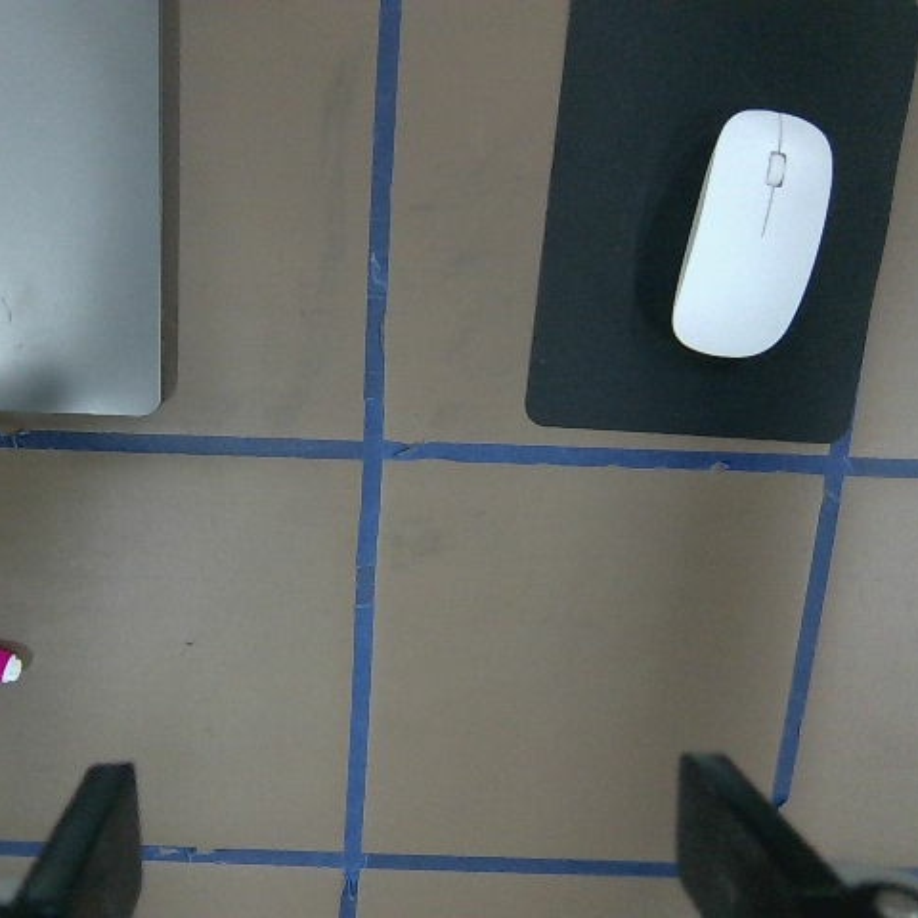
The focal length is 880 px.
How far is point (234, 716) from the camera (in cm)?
48.6
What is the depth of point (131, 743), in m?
0.489
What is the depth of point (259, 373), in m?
0.444
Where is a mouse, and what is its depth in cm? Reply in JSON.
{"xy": [764, 201], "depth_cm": 40.2}
